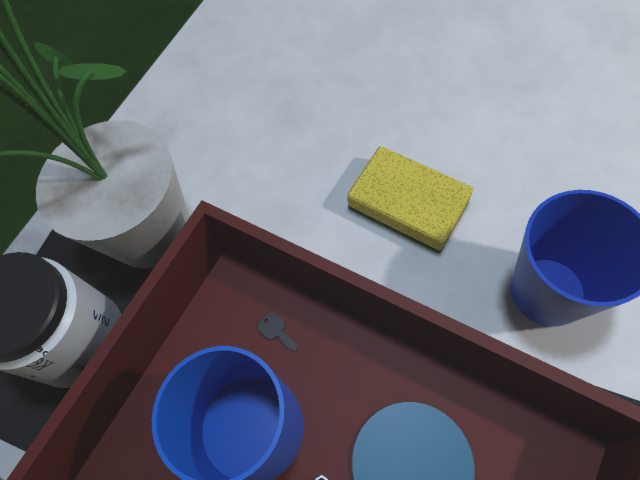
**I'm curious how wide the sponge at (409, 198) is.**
6.9 centimetres

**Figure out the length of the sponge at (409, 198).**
10.0 centimetres

